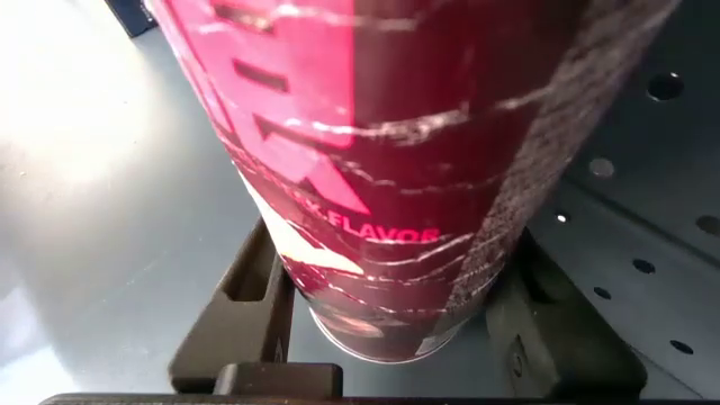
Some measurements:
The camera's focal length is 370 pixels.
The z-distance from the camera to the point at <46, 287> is 16.9 cm.
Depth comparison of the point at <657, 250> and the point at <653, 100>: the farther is the point at <657, 250>.
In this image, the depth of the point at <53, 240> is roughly 18.2 cm.
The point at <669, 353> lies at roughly 11.7 cm from the camera.
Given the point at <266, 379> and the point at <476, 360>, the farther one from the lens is the point at <476, 360>.
